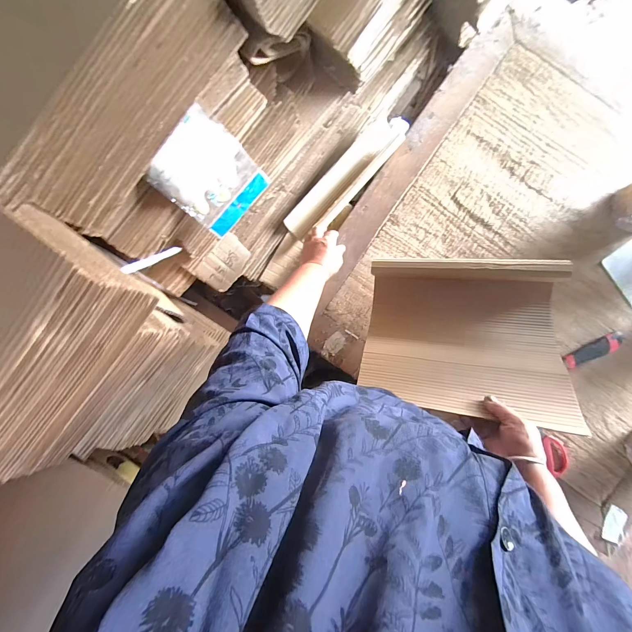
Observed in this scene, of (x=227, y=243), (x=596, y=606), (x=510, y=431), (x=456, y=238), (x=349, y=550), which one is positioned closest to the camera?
(x=349, y=550)

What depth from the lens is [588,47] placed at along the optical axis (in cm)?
123.3

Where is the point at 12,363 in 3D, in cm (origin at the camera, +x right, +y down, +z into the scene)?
(-29.4, 4.6, 28.3)

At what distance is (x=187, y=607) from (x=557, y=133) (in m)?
1.014

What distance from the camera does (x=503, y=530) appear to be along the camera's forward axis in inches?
7.61

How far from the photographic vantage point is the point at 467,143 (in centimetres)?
69.8

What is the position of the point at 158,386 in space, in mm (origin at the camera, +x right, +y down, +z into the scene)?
(-309, 138, 572)

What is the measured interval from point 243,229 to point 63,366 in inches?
16.62

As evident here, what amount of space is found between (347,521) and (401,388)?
414 mm

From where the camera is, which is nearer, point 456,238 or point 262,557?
point 262,557

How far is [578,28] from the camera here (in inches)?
47.45

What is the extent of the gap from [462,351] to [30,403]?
655mm

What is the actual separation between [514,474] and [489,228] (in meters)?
0.634

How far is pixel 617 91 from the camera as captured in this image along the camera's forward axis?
126.8 centimetres

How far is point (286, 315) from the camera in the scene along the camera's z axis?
1.304 ft

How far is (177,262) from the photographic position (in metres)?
0.613

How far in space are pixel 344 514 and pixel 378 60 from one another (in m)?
0.734

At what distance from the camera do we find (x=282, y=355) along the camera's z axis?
0.347 metres

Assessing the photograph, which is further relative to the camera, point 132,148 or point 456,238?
point 456,238

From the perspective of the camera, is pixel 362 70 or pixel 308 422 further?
pixel 362 70

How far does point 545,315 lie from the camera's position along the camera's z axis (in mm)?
551

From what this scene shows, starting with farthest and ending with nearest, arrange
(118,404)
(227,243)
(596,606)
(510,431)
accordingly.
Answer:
(227,243), (118,404), (510,431), (596,606)

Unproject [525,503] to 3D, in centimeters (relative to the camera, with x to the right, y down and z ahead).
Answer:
(15.8, 14.2, 22.1)
